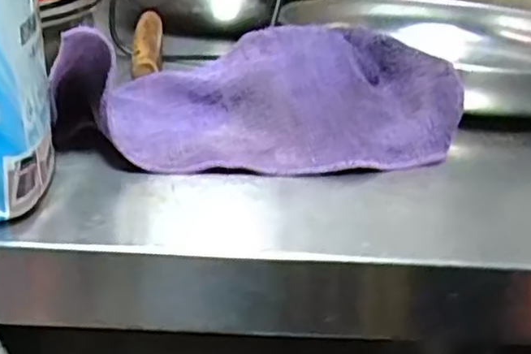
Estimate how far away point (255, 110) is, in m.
0.343
